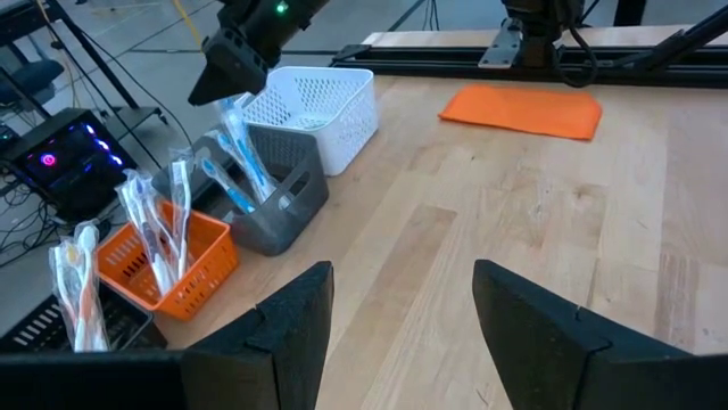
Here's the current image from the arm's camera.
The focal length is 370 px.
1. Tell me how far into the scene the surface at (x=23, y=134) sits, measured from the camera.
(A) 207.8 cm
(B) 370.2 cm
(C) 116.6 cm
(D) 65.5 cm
(A)
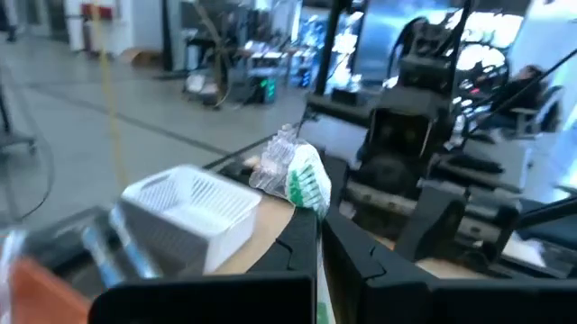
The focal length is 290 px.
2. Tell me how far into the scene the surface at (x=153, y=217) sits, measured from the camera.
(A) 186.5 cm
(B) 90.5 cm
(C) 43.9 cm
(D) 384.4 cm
(C)
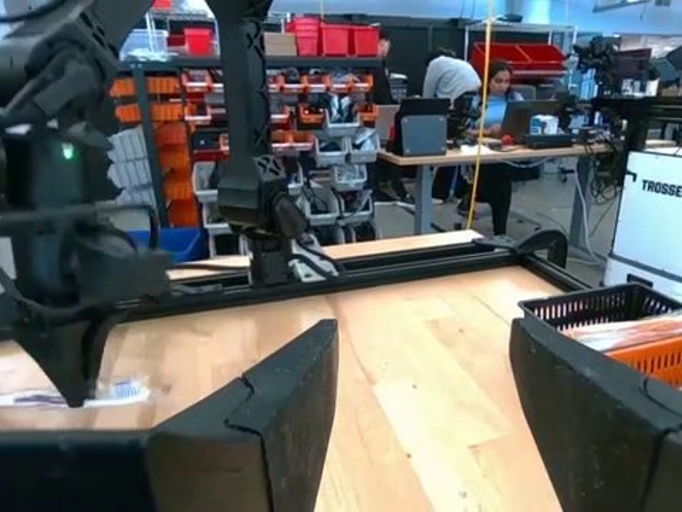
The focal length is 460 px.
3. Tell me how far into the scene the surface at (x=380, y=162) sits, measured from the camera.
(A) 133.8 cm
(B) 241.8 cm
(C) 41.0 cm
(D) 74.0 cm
(B)
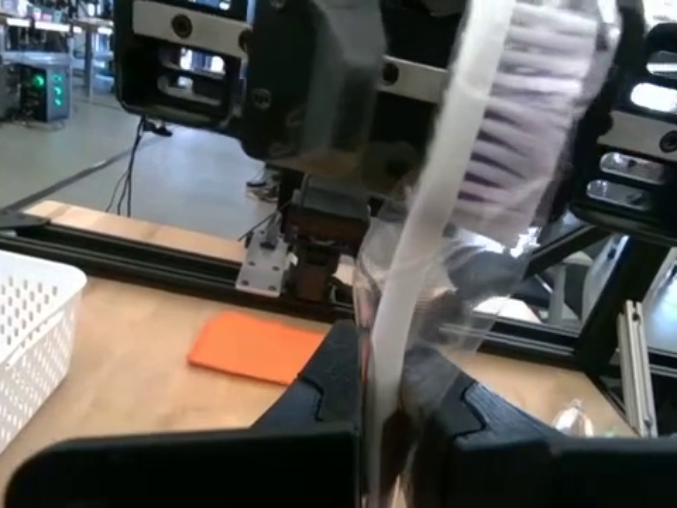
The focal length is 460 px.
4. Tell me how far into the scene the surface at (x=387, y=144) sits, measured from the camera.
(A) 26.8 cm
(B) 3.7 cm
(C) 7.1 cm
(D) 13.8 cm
(D)
